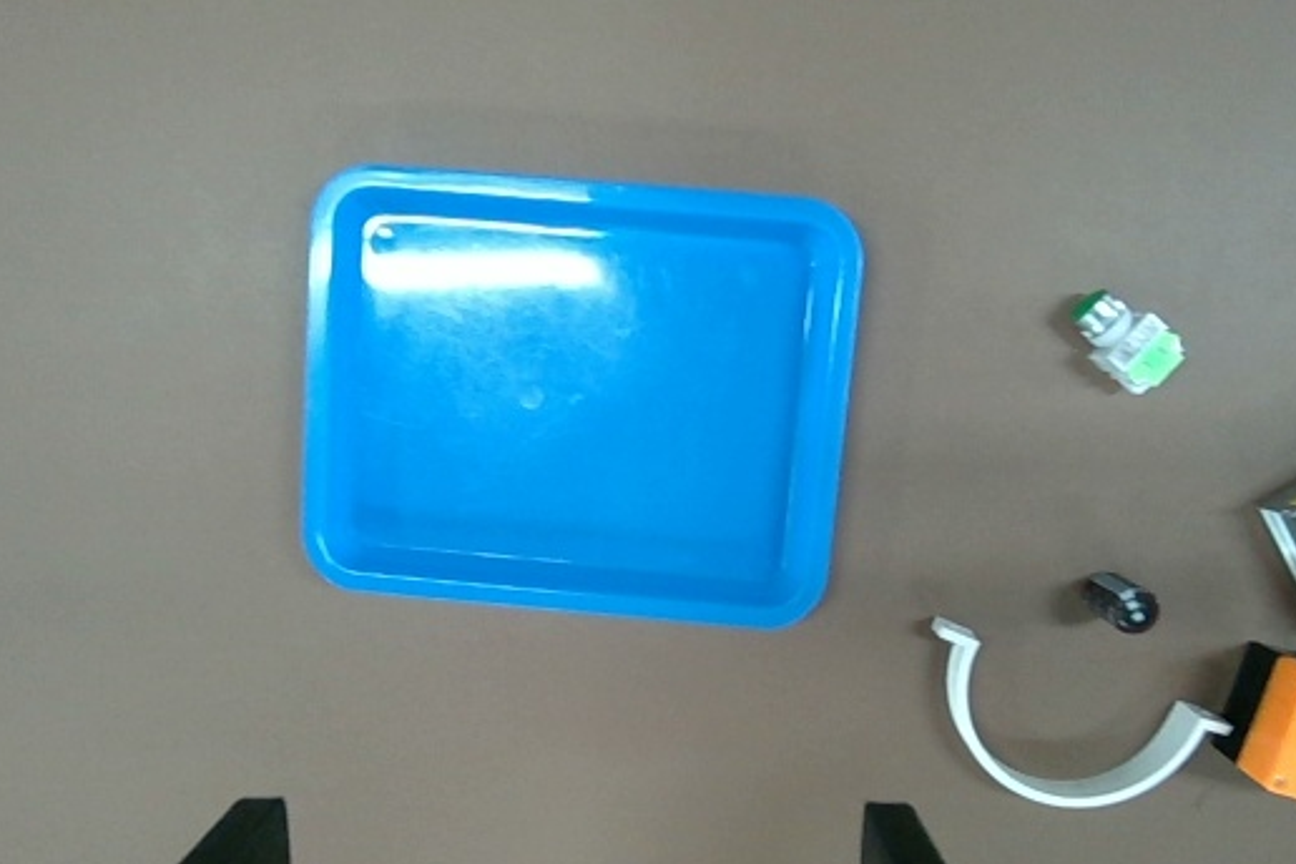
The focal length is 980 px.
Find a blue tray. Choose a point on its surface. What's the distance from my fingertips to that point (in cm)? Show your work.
Where the fingertips would meet: at (574, 858), depth ≈ 16.4 cm
Blue tray: at (578, 594), depth ≈ 61.6 cm
Ahead = object depth - fingertip depth = 61.6 - 16.4 = 45.2 cm
Right of the fingertips ≈ -2.6 cm
Down from the fingertips ≈ 0.3 cm
Total distance = √(ahead² + right² + down²) = √(45.2² + (-2.6)² + 0.3²) = 45.3 cm
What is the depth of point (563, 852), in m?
0.671
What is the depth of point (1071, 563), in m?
0.626
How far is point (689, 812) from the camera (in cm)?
66.2
